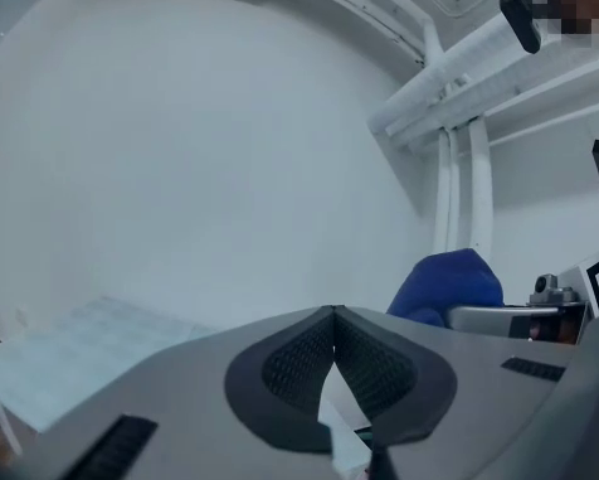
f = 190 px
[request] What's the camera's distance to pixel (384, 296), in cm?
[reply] ~103.1 centimeters
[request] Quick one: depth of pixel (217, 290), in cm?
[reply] ~76.1 centimeters
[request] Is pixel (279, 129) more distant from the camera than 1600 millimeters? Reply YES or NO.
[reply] NO
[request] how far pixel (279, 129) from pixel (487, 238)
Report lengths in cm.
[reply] ~105.8 centimeters
